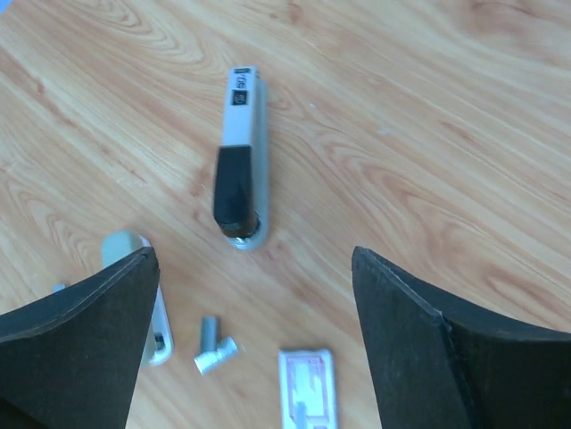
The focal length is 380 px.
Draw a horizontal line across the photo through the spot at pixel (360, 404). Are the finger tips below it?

no

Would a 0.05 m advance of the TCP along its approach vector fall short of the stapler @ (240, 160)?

yes

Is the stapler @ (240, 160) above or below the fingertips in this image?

above

